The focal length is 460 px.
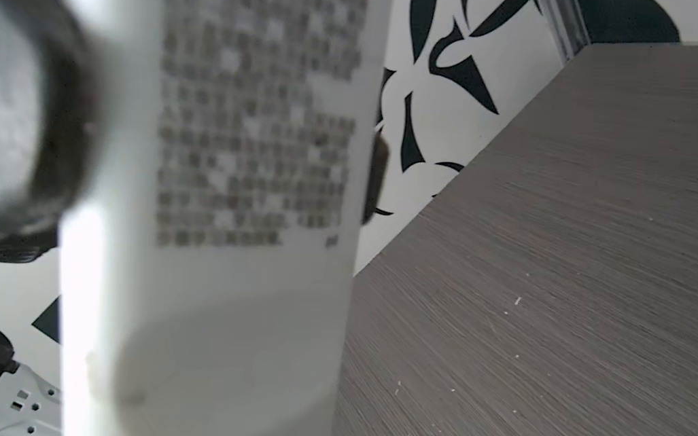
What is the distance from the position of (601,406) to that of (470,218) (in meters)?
0.306

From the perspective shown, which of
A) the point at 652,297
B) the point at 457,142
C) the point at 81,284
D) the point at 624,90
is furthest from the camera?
the point at 457,142

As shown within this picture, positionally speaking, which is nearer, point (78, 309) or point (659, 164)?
point (78, 309)

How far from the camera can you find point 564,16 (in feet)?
2.668

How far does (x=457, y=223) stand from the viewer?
0.683 metres

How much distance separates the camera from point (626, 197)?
0.558 m

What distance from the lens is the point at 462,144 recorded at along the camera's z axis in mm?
830

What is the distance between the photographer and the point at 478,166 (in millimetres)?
746

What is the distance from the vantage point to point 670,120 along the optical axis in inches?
23.65

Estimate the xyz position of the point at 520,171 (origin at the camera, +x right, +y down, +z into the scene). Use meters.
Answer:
(0.228, -0.054, 0.683)

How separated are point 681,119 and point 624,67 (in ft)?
0.489

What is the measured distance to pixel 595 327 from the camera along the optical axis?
0.469 metres

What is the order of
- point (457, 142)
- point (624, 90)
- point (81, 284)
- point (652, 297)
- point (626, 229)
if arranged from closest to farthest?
point (81, 284), point (652, 297), point (626, 229), point (624, 90), point (457, 142)

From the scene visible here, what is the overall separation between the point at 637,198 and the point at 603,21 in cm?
35.6

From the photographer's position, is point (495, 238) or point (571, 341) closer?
point (571, 341)

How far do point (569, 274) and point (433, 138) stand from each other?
0.343m

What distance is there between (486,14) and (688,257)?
461 millimetres

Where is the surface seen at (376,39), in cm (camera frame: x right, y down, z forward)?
(0.3, -2.5, 7.5)

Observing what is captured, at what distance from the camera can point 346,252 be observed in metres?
0.082

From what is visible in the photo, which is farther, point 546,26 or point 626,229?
point 546,26

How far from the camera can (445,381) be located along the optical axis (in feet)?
1.686

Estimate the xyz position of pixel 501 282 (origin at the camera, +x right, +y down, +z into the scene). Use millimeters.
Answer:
(176, 76, 569)

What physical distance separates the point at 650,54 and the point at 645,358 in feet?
1.441
